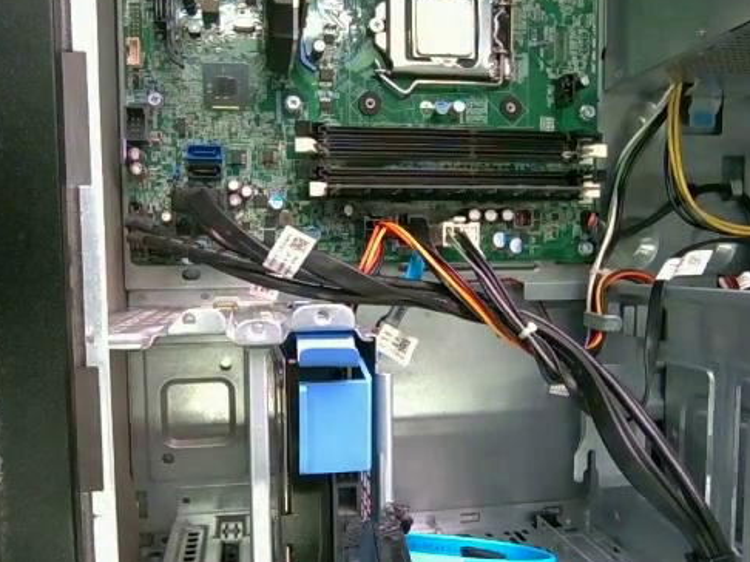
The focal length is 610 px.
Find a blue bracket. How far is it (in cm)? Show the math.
Location: (334, 375)
Edges: (333, 334), (338, 473)
Apparent span = sqrt((338 - 333)^2 + (473 - 334)^2) = 139 px
Actual span: about 4.0 cm
Distance = focal length * actual span / apparent span = 610 * 4.0 / 139 = 17.6 cm
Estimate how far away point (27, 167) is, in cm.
14.0
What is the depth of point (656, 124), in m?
0.322
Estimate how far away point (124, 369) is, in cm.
30.5
